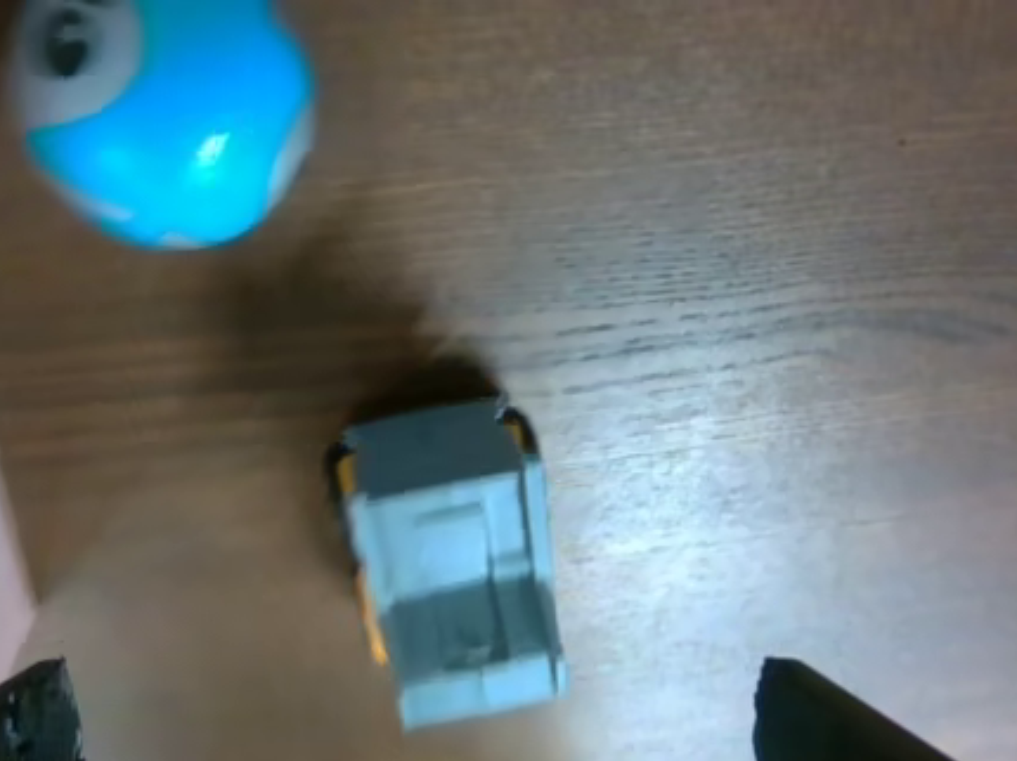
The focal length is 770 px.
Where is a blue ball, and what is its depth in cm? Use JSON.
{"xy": [159, 83], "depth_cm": 13.8}
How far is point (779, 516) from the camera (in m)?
0.283
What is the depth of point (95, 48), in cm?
13.6
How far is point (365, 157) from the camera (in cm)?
20.3
